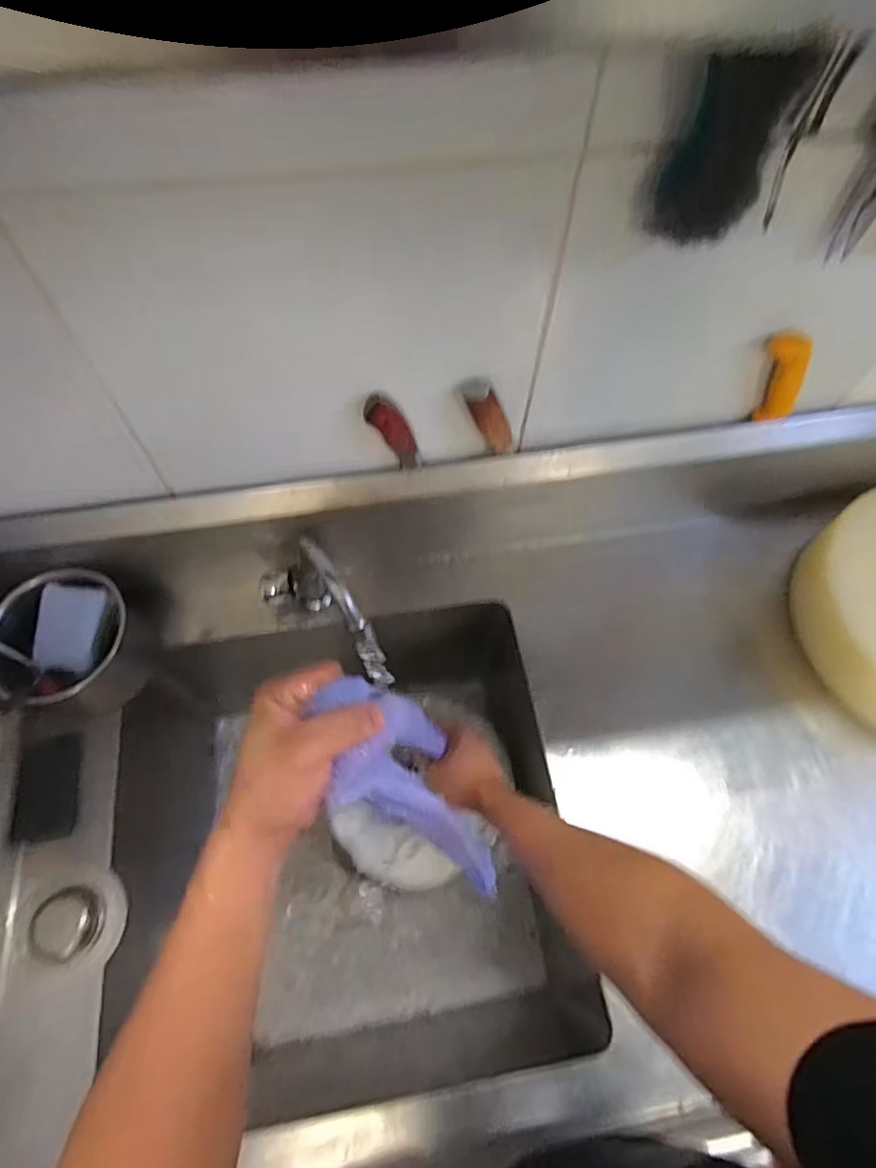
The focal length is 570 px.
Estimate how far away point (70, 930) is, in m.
0.591
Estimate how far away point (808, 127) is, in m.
0.396
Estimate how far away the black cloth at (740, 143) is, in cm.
38.7
